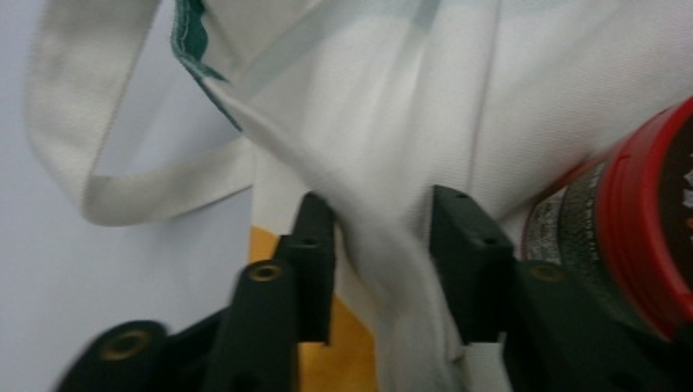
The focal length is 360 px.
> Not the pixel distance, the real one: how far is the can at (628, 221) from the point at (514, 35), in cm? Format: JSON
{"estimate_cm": 8.6}
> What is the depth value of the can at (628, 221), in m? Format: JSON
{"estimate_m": 0.072}
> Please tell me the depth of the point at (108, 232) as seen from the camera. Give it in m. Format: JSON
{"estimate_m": 0.166}
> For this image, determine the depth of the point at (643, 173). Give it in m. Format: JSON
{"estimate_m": 0.070}
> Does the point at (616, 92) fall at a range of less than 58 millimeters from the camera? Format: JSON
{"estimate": false}
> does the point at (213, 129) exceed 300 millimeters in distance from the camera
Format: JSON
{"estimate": false}
